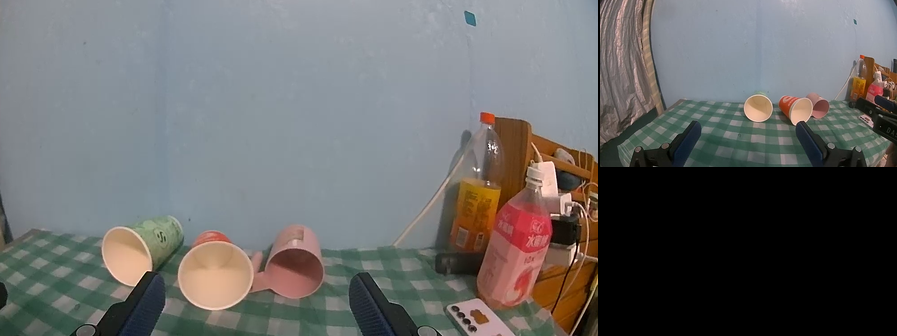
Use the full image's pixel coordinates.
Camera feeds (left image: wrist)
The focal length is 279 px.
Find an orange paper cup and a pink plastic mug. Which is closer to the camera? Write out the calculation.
Orange paper cup: at (215, 272), depth ≈ 34.5 cm
Pink plastic mug: at (295, 269), depth ≈ 38.1 cm
Comparison: 34.5 < 38.1
Closer to the camera: orange paper cup
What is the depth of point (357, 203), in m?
0.453
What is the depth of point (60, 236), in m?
0.472
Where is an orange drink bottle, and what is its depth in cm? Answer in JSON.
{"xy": [475, 201], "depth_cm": 36.0}
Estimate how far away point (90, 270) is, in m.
0.371
